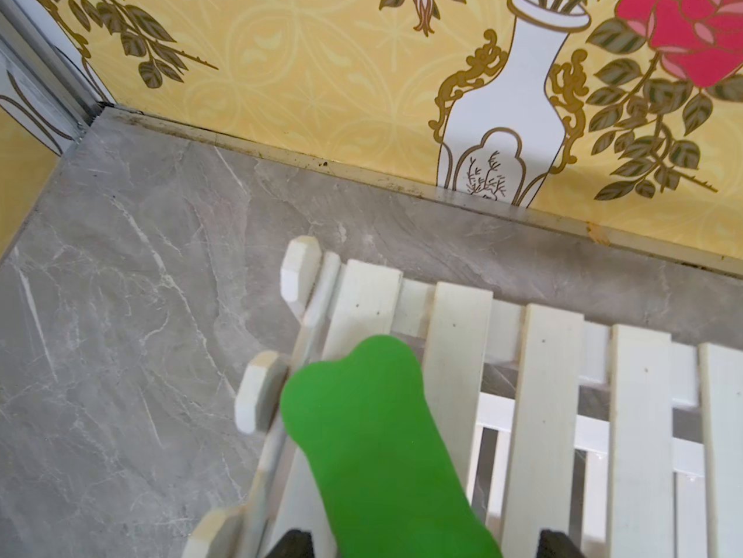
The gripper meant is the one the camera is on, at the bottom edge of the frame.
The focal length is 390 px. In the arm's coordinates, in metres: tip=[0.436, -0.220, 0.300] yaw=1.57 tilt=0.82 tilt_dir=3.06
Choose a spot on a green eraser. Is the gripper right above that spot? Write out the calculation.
Green eraser: pixel (376, 477)
Where the gripper would land: (418, 553)
Gap right in the image ≈ -0.010 m
Gap up in the image ≈ 0.016 m
Image right, in the arm's axes = (cos(yaw), sin(yaw)) = (cos(1.57), sin(1.57)) = (0.001, 1.000)
Image up, in the arm's axes = (-sin(yaw), cos(yaw)) = (-1.000, 0.001)
Move = gap right · image right + gap up · image up = -0.010 · (0.001, 1.000) + 0.016 · (-1.000, 0.001) = (-0.016, -0.010) m
Target = tip + move = (0.436, -0.220) + (-0.016, -0.010) = (0.420, -0.230) m
Length of the move = √((-0.016)² + (-0.010)²) = 0.019 m
Lined up (within 0.02 m)? 0.019 < 0.02, so yes
